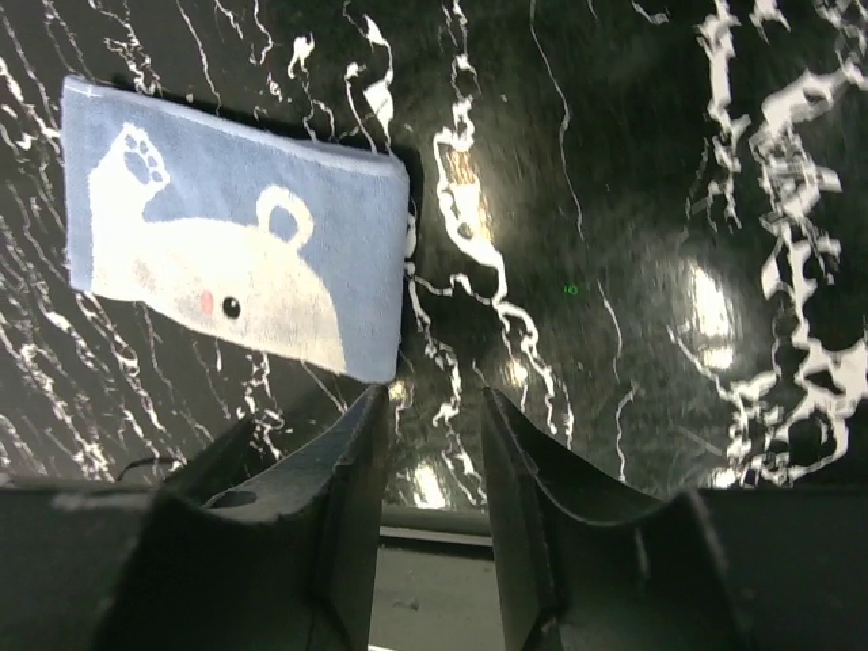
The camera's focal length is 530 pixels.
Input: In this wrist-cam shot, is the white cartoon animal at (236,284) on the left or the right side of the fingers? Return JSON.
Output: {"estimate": "left"}
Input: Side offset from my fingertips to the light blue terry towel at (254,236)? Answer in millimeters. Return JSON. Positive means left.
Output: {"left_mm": 102}
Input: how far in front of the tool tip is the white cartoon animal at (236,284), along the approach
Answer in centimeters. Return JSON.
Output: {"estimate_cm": 14.5}
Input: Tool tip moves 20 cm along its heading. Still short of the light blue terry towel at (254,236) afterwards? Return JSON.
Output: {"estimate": false}
